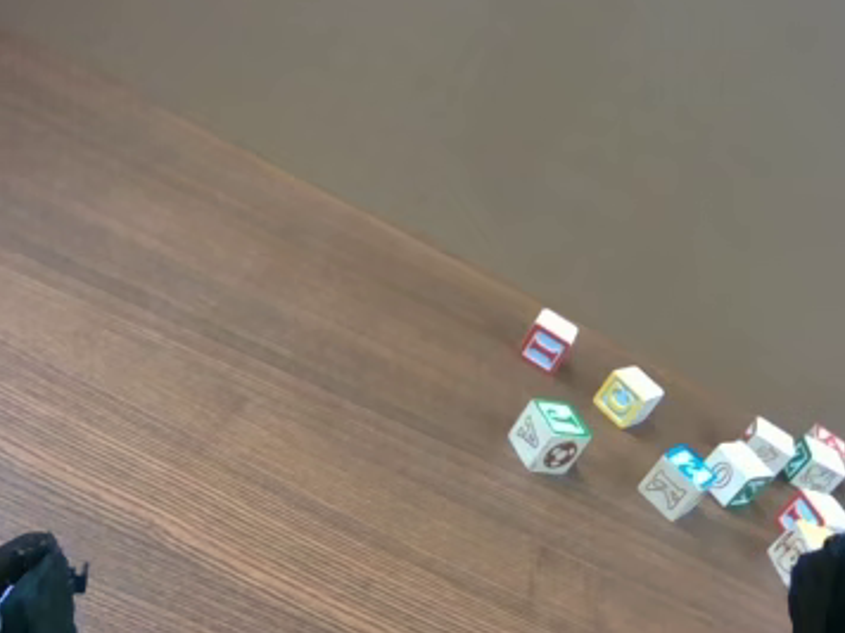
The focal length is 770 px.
Where is the green-faced cube at (549, 435) left-right relative to the gripper fingers, and how far? No need to be exact. Use a full sentence. Relative to the jaws, the side-to-side position of the green-faced cube at (549, 435) is 2 inches right.
right of the claw: the red-faced cube at (554, 333)? Yes
From the fingertips, how far forward (along the gripper axis) is the green-faced cube at (549, 435)? No need to be exact. Use a full sentence. Looking down the gripper's axis, the fingertips are behind the green-faced cube at (549, 435) by 11 inches.
Approach-axis distance from fingertips to the red-faced cube at (554, 333), please. No need to be exact. Use a full sentence. Ignoring sideways offset, the red-faced cube at (554, 333) is ahead of the fingertips along the tool axis by 16 inches.
